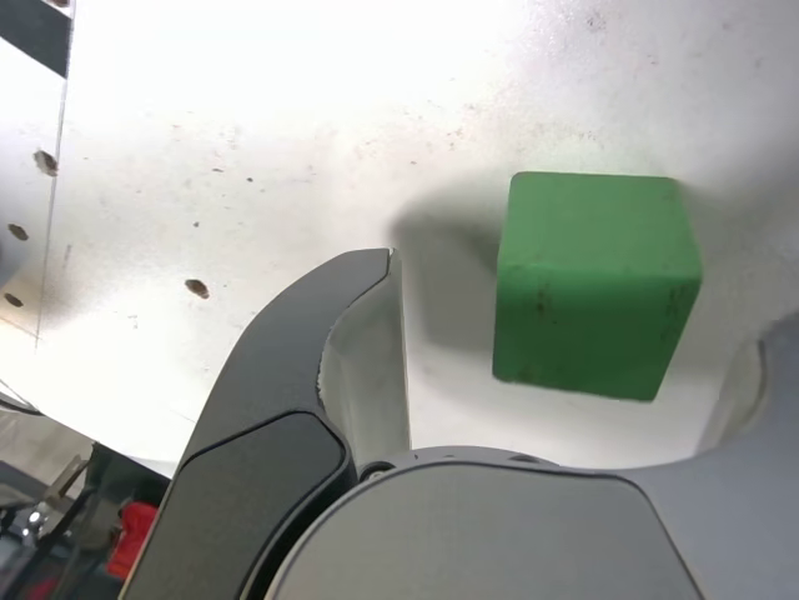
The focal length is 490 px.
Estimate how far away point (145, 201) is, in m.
0.172
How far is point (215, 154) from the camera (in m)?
0.150
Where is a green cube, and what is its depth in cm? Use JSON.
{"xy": [601, 265], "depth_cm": 9.9}
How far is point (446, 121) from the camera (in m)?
0.125
